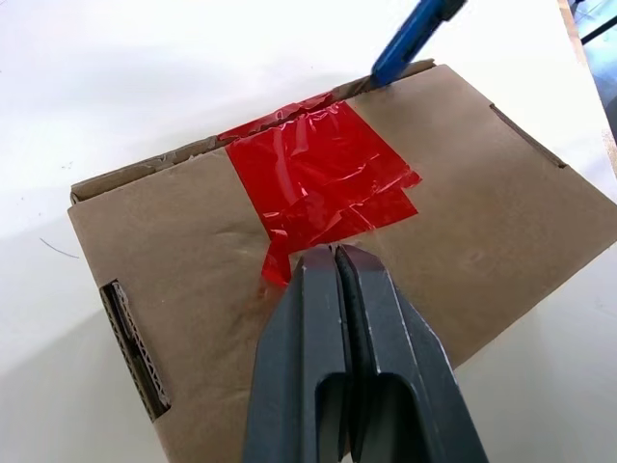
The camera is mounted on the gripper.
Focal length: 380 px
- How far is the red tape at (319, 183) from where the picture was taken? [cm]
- 12.6 cm, roughly.
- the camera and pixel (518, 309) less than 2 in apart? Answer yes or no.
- No.
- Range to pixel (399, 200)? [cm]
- It's roughly 12.7 cm from the lens.
